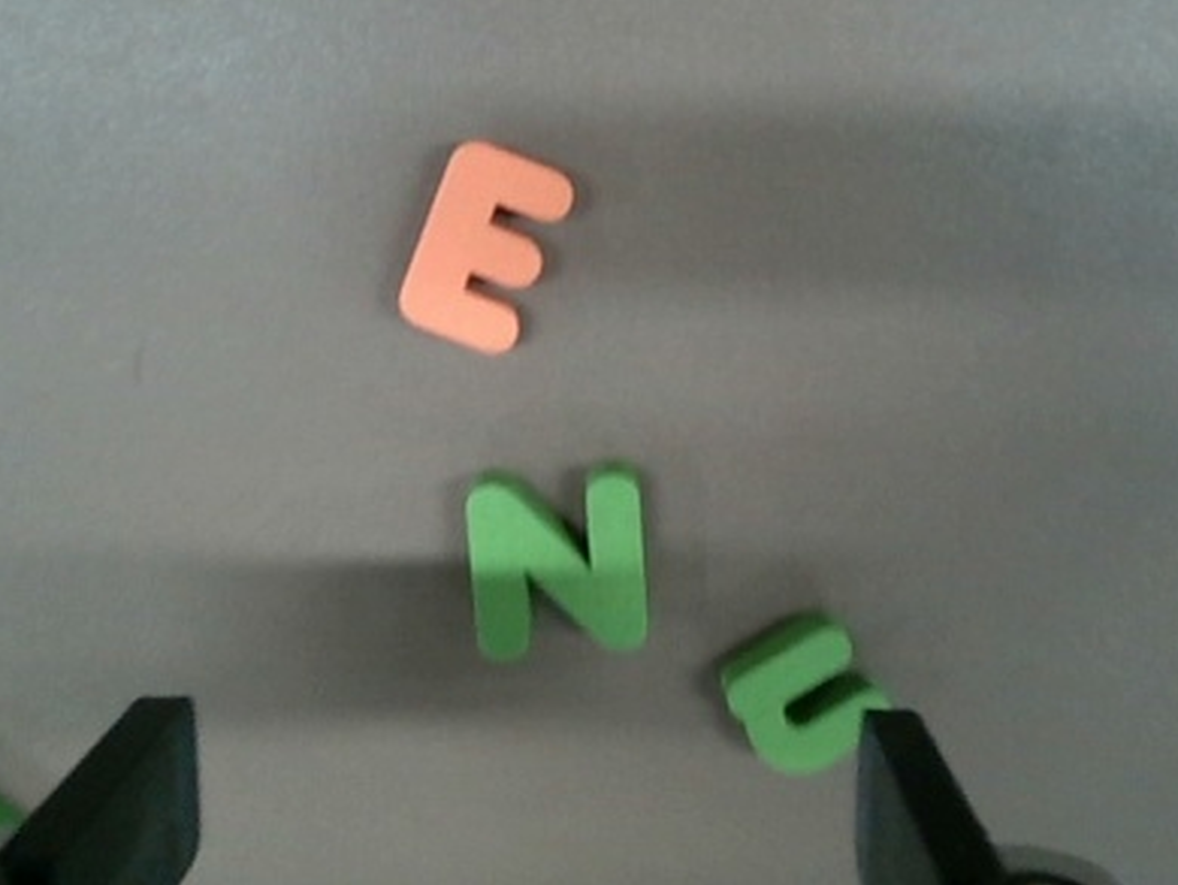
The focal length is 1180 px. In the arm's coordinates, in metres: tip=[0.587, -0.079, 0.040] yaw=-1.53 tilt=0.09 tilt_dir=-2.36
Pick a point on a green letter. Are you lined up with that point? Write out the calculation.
Green letter: pixel (521, 545)
Where the gripper would land: (528, 646)
Offset right in the image ≈ 0.000 m
Offset up in the image ≈ 0.019 m
Image right, in the arm's axes = (cos(yaw), sin(yaw)) = (cos(-1.53), sin(-1.53)) = (0.041, -0.999)
Image up, in the arm's axes = (-sin(yaw), cos(yaw)) = (0.999, 0.041)
Move = offset right * image right + offset up * image up = 0.000 * (0.041, -0.999) + 0.019 * (0.999, 0.041) = (0.019, 0.001) m
Target = tip + move = (0.587, -0.079) + (0.019, 0.001) = (0.606, -0.078) m
Length of the move = sqrt(0.019^2 + 0.001^2) = 0.019 m
Lined up (within 0.02 m)? 0.019 < 0.02, so yes
